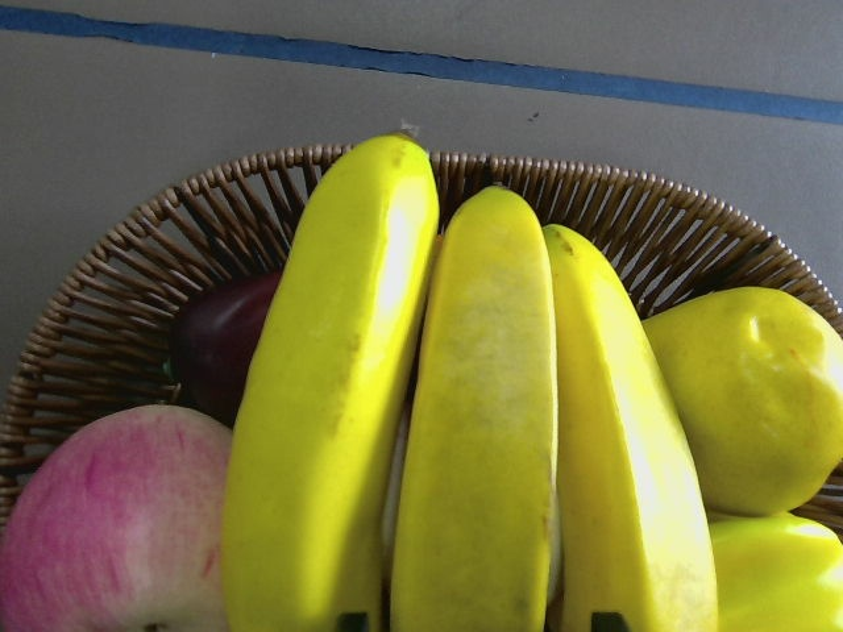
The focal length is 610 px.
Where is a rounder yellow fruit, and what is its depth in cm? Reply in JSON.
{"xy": [751, 361], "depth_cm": 18.1}
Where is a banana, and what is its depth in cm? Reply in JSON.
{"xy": [329, 371], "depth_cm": 14.9}
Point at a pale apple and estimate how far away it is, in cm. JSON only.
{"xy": [109, 549], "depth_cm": 15.8}
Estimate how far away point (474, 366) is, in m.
0.157
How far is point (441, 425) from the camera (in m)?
0.152
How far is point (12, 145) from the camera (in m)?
0.252
